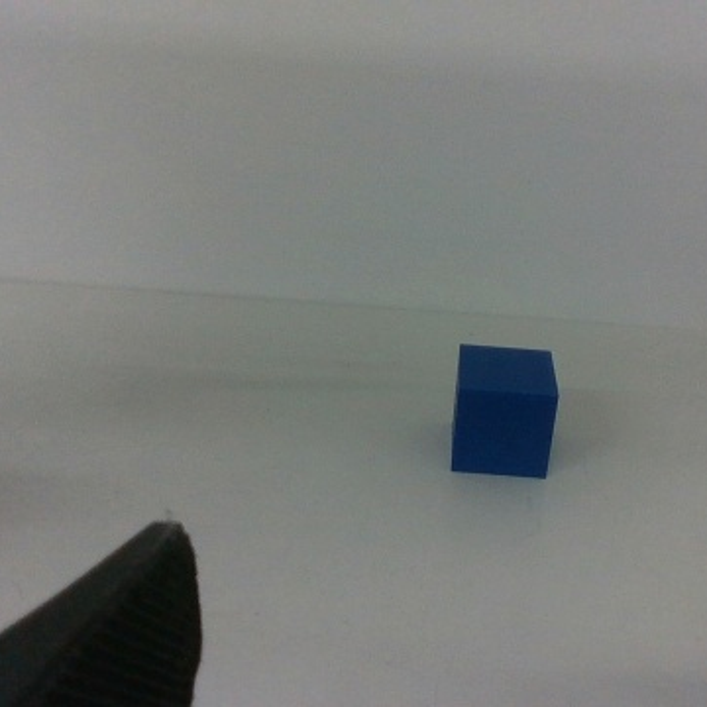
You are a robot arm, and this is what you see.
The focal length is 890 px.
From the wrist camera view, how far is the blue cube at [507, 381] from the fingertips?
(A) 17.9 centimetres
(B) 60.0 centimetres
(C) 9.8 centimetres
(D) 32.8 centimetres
D
